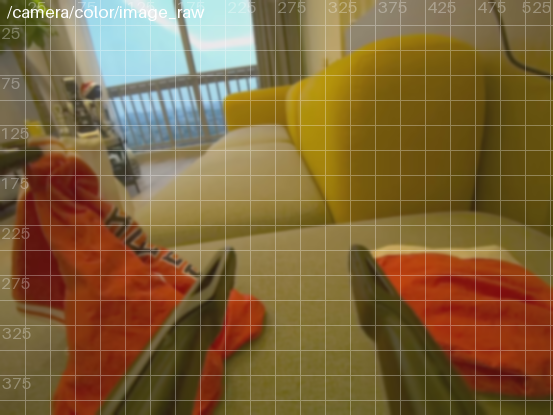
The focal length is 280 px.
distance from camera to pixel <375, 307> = 7 centimeters
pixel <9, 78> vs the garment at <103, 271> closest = the garment at <103, 271>
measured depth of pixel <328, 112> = 67 centimeters
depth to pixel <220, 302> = 8 centimeters
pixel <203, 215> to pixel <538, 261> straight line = 63 centimeters
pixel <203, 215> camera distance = 71 centimeters
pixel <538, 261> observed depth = 33 centimeters
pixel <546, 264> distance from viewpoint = 32 centimeters
